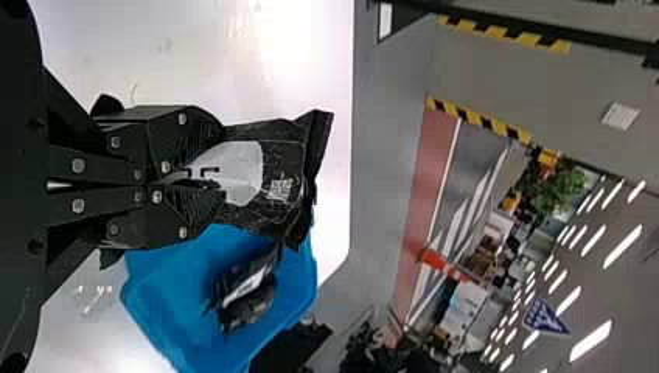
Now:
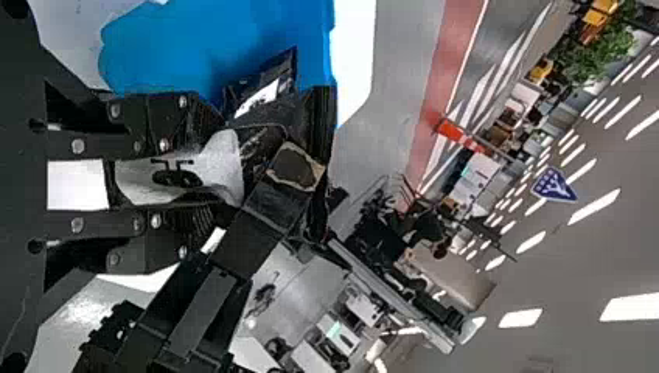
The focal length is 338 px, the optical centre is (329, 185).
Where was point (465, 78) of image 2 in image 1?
[443, 208]
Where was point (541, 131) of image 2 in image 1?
[523, 256]
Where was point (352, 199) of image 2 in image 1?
[336, 336]
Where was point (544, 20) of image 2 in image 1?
[505, 160]
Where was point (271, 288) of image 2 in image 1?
out of view
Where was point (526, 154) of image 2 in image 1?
[512, 279]
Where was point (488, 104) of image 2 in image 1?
[467, 233]
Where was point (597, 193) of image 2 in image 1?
[590, 326]
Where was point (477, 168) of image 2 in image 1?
[466, 296]
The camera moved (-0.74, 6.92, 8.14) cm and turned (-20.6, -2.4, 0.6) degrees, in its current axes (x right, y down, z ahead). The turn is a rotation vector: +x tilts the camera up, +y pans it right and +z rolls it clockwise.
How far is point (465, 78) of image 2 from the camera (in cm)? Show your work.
Same point in image 1: (443, 208)
Lens distortion: small
With the camera's turn undone = (443, 208) rotated by (20.6, 2.4, -0.6) degrees = (464, 82)
Disparity in y = 82 − 78 = 4 px, too small to triangulate
Estimated depth ≈ 433.7 cm
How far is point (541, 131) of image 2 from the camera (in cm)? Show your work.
Same point in image 1: (523, 256)
Lens distortion: small
With the camera's turn undone = (523, 256) rotated by (20.6, 2.4, -0.6) degrees = (541, 131)
Disparity in x = 541 − 541 = 0 px, too small to triangulate
Estimated depth ≈ 902.4 cm
